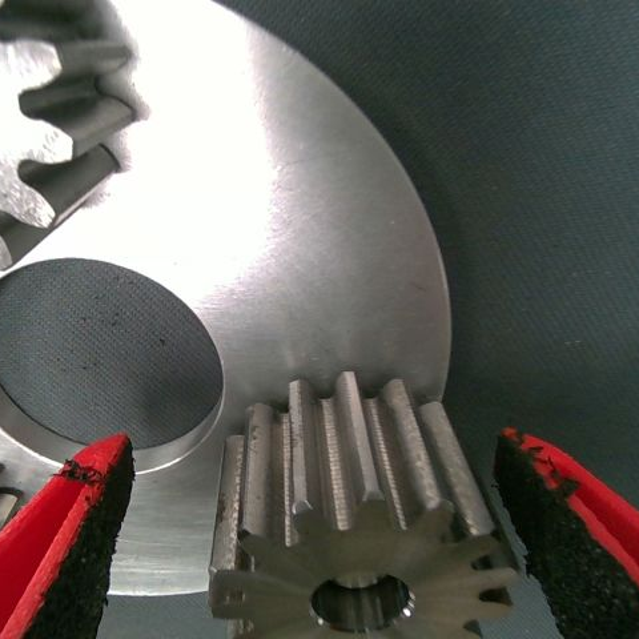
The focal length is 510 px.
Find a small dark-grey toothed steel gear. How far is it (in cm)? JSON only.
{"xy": [356, 525], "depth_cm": 7.4}
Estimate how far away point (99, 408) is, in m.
0.110
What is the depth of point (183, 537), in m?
0.121
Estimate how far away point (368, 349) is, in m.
0.096
